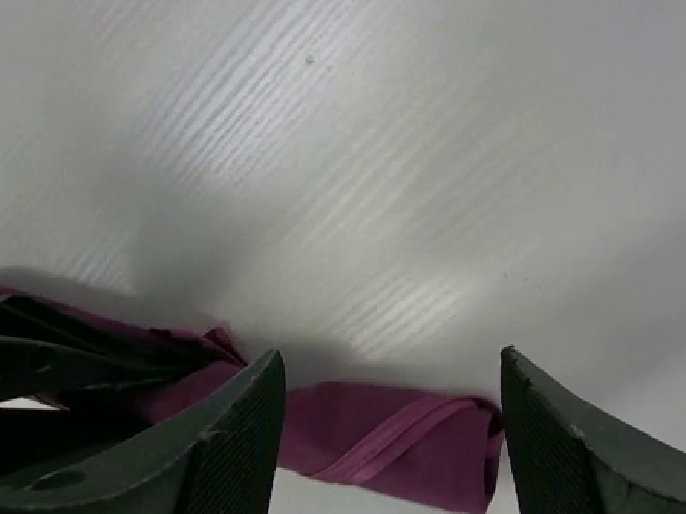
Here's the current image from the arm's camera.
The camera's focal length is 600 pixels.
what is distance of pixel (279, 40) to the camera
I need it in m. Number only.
0.228
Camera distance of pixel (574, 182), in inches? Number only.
8.2
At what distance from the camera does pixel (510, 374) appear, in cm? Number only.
12.9
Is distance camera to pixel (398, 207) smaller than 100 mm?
No
